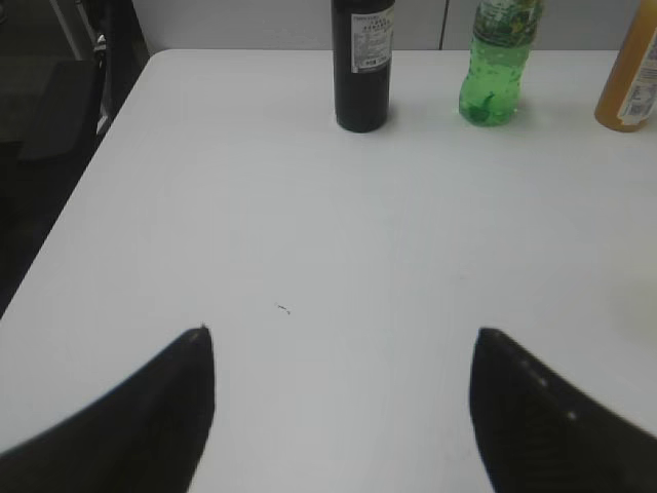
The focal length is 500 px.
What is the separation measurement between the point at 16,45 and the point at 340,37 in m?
2.133

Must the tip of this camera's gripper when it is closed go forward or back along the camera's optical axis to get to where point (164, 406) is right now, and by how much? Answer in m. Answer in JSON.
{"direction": "back", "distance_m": 0.029}

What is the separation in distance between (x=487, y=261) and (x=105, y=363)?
1.012 feet

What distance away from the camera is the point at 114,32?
75.6 cm

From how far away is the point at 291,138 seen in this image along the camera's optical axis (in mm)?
541

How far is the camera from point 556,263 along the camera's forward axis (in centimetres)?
42.1

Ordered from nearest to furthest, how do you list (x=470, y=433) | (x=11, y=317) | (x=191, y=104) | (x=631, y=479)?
(x=631, y=479)
(x=470, y=433)
(x=11, y=317)
(x=191, y=104)

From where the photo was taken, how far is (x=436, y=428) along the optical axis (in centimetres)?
33.4

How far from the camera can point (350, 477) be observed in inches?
12.41

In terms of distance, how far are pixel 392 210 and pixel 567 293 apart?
162 millimetres

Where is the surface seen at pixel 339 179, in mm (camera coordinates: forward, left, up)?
(498, -7, 52)

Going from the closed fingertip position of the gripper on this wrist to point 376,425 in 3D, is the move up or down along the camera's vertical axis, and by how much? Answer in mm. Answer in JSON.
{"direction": "down", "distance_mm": 97}

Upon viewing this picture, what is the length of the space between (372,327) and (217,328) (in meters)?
0.119

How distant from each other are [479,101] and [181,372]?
497 mm

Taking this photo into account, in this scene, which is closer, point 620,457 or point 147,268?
point 620,457

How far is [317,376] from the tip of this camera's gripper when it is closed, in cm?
25.1

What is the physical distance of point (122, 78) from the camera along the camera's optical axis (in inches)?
29.98

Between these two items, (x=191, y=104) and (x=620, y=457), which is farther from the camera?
(x=191, y=104)

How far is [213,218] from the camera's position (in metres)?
0.463

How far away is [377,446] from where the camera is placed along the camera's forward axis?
327 millimetres

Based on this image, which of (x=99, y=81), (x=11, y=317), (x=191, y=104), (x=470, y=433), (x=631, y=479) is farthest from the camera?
(x=99, y=81)

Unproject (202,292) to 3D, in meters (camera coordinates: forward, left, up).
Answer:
(0.409, 0.105, -0.049)

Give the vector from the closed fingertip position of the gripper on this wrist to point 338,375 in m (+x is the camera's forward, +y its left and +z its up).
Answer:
(0.240, -0.002, -0.071)

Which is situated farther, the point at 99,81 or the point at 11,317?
the point at 99,81

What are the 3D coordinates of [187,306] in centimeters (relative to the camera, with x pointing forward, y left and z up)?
(39.9, 11.4, -6.0)

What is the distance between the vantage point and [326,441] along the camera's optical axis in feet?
1.083

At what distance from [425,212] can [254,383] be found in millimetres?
219
